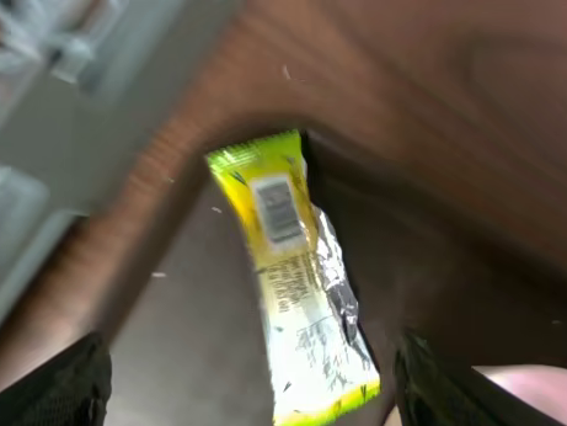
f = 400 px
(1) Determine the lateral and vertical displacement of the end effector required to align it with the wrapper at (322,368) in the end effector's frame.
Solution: 37 millimetres right; 69 millimetres down
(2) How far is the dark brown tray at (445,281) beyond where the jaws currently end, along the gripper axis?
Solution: 101 millimetres
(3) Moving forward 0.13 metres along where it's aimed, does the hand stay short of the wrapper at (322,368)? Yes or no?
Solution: no
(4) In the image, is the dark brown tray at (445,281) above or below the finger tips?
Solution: above
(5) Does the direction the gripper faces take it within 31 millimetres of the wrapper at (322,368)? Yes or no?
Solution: no
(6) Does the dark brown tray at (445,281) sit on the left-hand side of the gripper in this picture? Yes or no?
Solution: no
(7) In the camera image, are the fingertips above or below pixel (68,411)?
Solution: above
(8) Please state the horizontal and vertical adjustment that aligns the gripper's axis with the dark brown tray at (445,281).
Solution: 103 millimetres right; 42 millimetres down
